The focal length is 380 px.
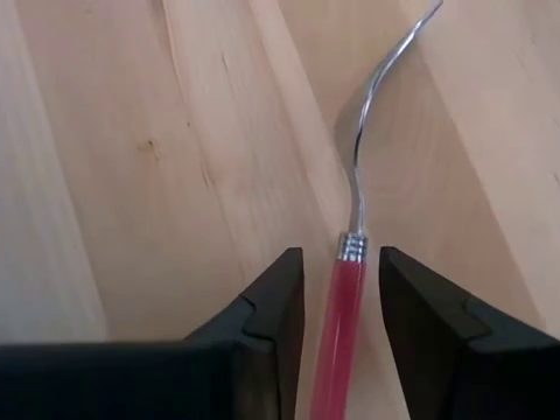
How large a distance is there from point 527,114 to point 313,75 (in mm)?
85

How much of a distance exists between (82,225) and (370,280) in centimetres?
10.1

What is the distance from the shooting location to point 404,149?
0.451 feet

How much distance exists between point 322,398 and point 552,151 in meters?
0.124

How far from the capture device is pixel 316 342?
0.126 m

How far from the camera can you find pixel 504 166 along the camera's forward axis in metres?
0.137

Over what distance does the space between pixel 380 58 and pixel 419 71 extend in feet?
0.052

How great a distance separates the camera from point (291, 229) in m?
0.132

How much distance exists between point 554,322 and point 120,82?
17.8cm

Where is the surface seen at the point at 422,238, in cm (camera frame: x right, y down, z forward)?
(5.1, 1.0, 13.2)

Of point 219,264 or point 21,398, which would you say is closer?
point 21,398

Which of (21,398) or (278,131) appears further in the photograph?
(278,131)

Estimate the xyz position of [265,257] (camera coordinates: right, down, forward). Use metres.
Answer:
(-0.005, 0.016, 0.131)

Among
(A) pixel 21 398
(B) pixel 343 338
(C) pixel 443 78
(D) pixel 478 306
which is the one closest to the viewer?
(A) pixel 21 398

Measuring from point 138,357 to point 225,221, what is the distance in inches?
3.86

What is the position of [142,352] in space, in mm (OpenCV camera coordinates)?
(-13, 14, 37)

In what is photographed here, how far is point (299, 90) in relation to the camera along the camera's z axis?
14.1 centimetres

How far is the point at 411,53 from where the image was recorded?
0.144 meters

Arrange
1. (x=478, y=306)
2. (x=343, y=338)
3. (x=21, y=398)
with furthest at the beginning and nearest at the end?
(x=343, y=338) → (x=478, y=306) → (x=21, y=398)

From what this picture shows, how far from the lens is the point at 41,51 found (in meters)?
0.144

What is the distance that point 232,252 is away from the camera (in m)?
0.131

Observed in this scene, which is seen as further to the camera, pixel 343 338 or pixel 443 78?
pixel 443 78

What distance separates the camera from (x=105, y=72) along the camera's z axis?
5.60 inches
